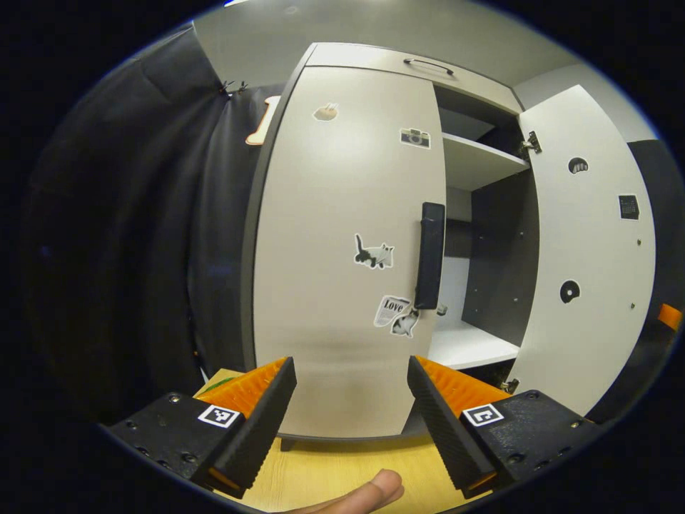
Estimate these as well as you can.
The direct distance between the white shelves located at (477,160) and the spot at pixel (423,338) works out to 0.43 meters.
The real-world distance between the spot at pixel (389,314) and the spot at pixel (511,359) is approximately 0.35 meters.
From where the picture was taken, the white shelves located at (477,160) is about 0.40 meters away.
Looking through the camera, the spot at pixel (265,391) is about 0.10 meters away.
